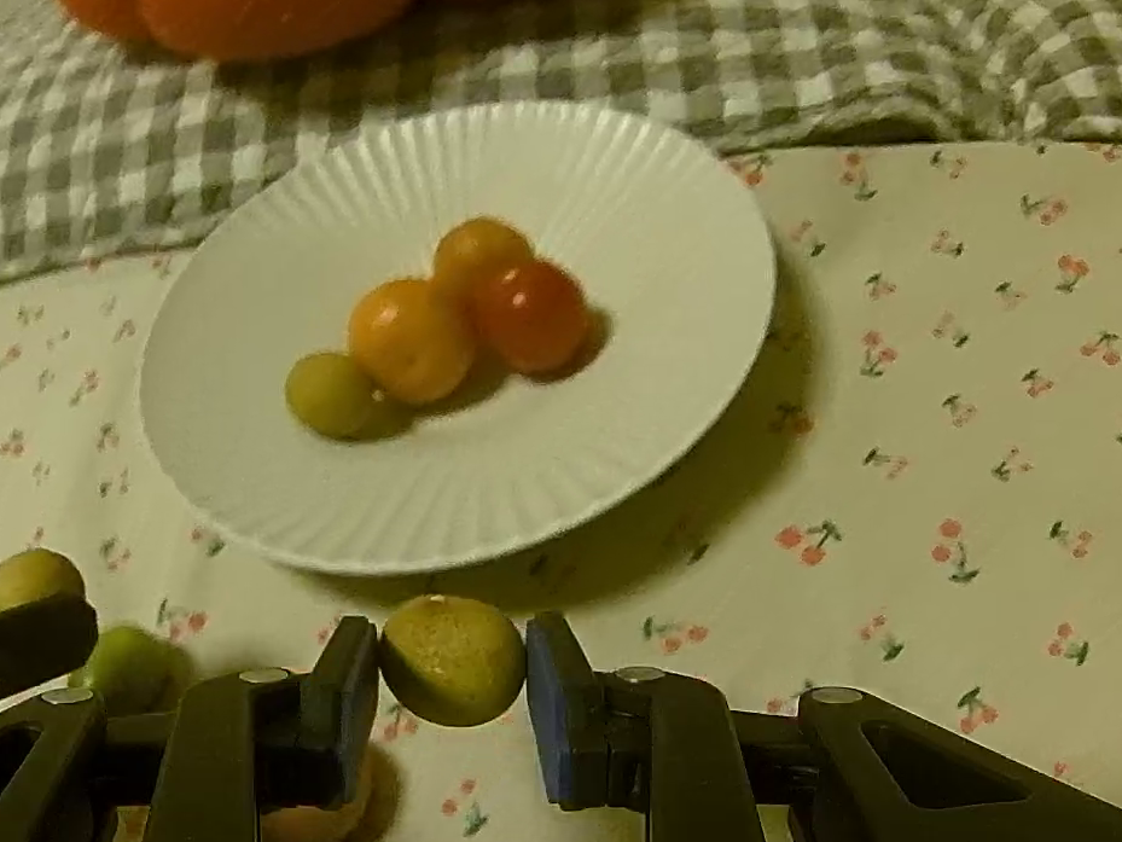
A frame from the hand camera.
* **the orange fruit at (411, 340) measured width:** 4 centimetres
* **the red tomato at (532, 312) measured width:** 3 centimetres
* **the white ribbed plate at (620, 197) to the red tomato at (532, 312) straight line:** 7 centimetres
